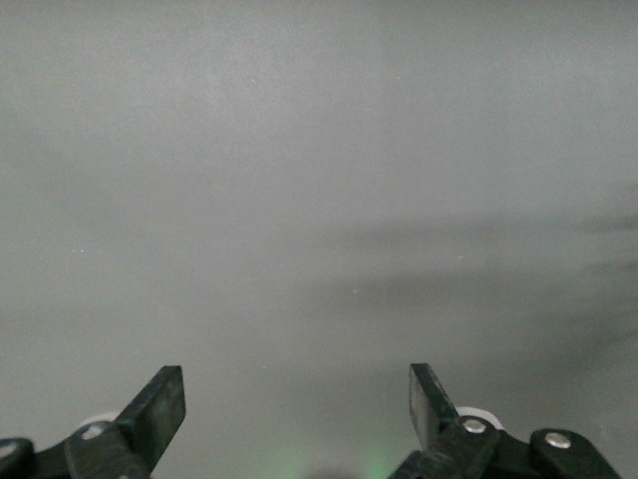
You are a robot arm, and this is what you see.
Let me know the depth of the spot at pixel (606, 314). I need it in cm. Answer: Around 57.7cm.
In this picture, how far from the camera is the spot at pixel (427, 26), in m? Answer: Around 0.468m.
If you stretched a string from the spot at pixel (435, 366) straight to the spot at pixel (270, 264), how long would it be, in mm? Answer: Around 300mm.
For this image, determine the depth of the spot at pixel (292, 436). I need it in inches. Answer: Around 24.9in.
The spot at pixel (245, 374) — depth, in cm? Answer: Around 60.0cm.
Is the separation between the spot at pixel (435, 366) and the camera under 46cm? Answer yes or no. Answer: No.
